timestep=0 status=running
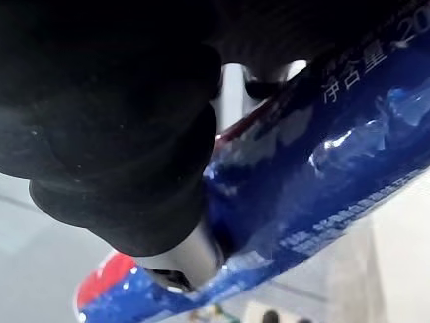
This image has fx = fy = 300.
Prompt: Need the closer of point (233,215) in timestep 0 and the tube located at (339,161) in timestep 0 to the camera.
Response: The tube located at (339,161) in timestep 0

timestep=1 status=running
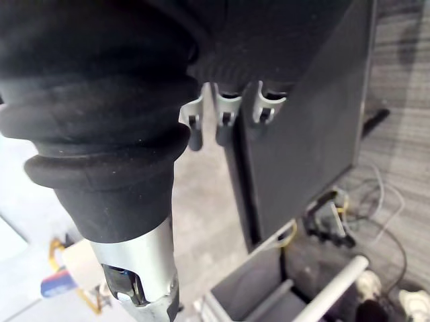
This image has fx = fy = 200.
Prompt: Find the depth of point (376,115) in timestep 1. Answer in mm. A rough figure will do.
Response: Roughly 614 mm

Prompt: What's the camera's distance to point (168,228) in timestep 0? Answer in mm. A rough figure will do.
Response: Roughly 72 mm

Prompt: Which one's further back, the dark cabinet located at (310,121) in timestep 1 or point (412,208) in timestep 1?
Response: Point (412,208) in timestep 1

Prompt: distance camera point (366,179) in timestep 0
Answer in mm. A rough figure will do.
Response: Roughly 77 mm

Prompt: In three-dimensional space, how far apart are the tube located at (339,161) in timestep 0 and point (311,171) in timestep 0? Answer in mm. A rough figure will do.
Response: Roughly 8 mm

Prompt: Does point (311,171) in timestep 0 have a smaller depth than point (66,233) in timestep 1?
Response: Yep

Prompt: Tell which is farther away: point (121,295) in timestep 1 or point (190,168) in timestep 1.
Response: Point (190,168) in timestep 1

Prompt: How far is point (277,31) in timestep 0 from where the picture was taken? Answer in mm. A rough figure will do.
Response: Roughly 74 mm

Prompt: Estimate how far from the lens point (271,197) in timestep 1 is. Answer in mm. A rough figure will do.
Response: Roughly 366 mm

